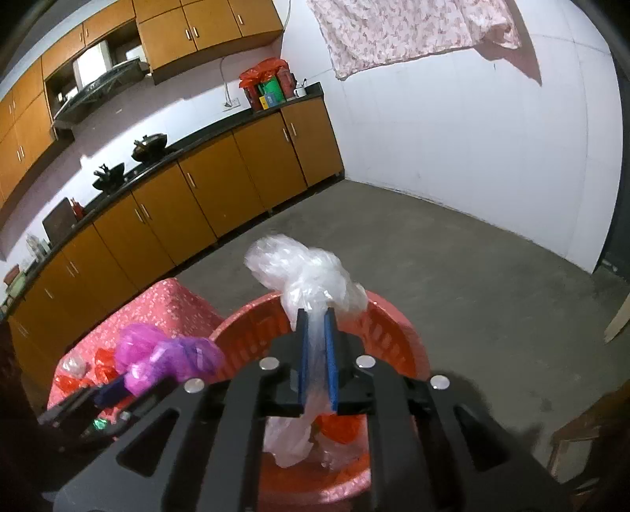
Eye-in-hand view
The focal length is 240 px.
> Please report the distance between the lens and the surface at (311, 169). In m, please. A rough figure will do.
From the viewpoint of this photo, the surface at (311, 169) is 1.8 m away.
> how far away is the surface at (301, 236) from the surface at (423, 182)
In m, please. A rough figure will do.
The estimated distance from the surface at (301, 236) to the surface at (423, 182) is 0.8 m.
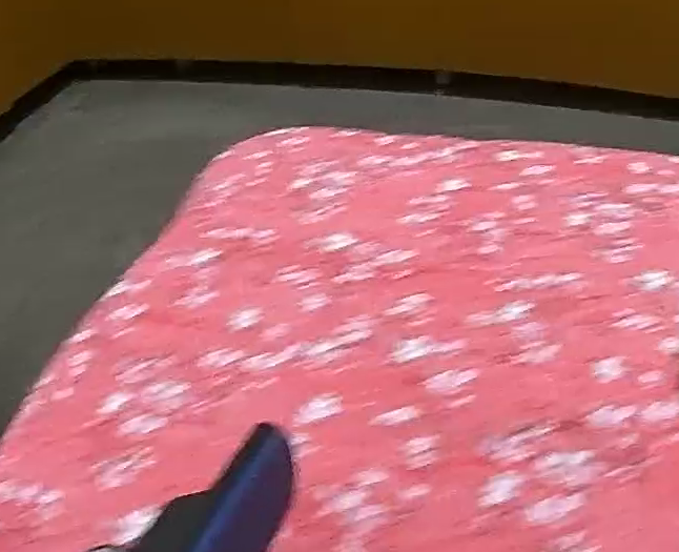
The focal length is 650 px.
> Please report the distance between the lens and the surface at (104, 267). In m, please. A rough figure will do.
From the viewpoint of this photo, the surface at (104, 267) is 1.1 m away.
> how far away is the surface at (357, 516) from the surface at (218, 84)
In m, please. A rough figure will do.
The estimated distance from the surface at (357, 516) to the surface at (218, 84) is 1.7 m.
